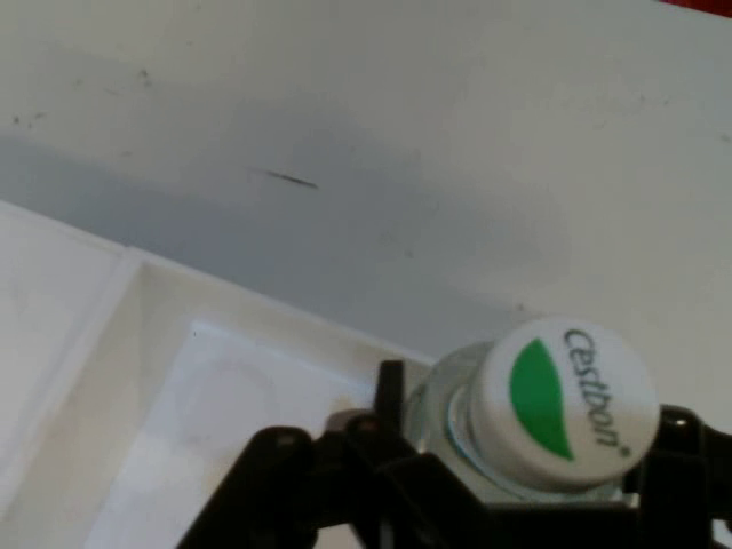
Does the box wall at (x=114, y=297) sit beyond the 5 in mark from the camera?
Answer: yep
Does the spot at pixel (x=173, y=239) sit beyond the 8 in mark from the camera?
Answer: yep
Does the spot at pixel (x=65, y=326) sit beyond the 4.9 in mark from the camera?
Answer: yep
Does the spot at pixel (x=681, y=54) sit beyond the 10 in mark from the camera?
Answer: yep
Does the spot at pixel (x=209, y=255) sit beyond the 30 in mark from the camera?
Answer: nope
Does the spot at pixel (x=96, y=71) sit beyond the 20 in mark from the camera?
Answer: nope
